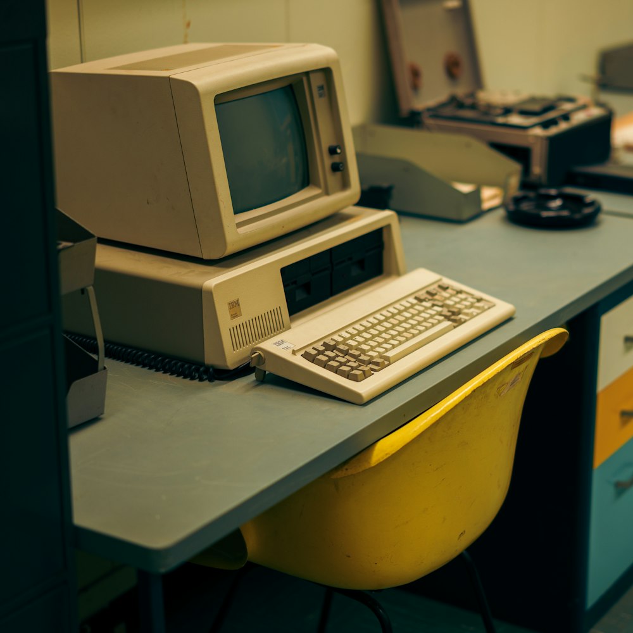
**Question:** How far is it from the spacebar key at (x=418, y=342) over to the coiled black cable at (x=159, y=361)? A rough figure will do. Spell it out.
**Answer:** forty-two centimetres

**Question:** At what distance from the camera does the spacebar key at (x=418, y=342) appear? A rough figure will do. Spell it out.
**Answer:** two hundred forty centimetres

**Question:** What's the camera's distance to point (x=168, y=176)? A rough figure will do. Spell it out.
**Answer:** two hundred thirty-eight centimetres

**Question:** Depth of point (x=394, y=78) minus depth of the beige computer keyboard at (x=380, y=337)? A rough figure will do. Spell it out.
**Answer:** one hundred ten centimetres

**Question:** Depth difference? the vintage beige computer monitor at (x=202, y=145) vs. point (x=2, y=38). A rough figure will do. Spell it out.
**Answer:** fifty-two centimetres

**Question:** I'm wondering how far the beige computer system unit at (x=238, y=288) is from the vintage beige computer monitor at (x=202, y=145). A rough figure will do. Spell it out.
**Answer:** twenty-three centimetres

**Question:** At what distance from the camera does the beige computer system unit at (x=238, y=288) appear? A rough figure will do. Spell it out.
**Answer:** two hundred thirty-four centimetres

